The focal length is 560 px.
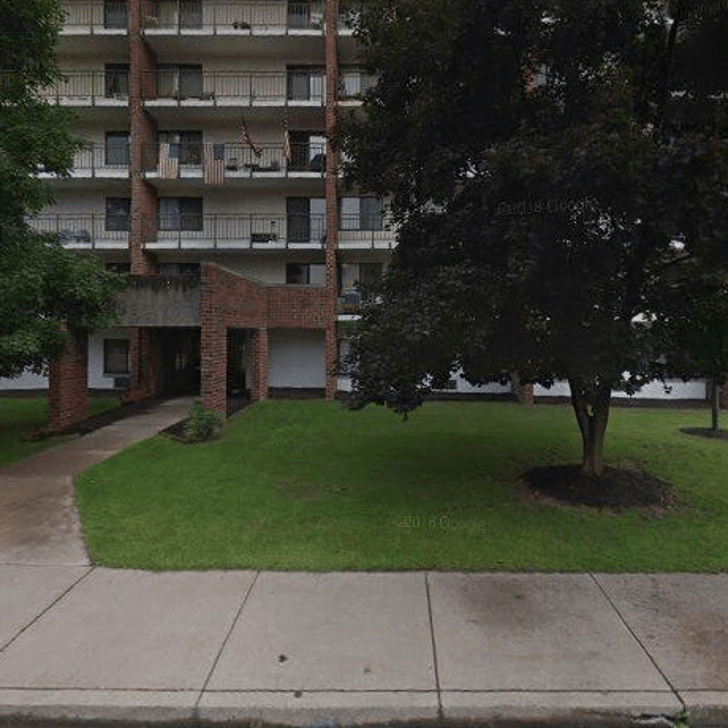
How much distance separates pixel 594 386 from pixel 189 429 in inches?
298

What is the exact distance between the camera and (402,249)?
7.74 m

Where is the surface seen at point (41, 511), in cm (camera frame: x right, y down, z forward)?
(-383, 175, 701)

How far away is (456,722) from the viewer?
3.40 meters

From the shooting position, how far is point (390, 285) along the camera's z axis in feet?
25.1

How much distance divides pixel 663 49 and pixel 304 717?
25.2 feet

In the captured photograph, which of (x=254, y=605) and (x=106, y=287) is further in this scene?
(x=106, y=287)

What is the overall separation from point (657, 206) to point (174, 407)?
13970 mm

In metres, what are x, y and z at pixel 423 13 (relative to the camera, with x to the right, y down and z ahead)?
(0.69, -4.10, 6.32)

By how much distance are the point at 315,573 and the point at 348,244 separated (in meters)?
15.0

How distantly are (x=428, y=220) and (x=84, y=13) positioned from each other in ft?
65.2

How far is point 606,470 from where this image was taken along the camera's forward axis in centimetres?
799

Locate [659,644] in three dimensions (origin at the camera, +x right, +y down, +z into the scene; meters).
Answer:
(2.09, 1.98, 4.01)

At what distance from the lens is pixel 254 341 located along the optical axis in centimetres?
1740

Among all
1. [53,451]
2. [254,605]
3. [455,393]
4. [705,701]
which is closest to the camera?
[705,701]

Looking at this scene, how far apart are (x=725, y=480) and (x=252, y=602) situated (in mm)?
7214

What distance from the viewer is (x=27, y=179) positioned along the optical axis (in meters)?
9.60

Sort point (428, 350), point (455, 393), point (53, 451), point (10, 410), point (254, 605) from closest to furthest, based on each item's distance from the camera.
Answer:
point (254, 605) < point (428, 350) < point (53, 451) < point (10, 410) < point (455, 393)

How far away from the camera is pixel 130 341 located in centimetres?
2028

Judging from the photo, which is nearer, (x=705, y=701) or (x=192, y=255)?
(x=705, y=701)

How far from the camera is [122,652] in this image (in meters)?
4.00

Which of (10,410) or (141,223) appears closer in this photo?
(10,410)

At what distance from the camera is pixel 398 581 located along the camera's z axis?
16.5 feet
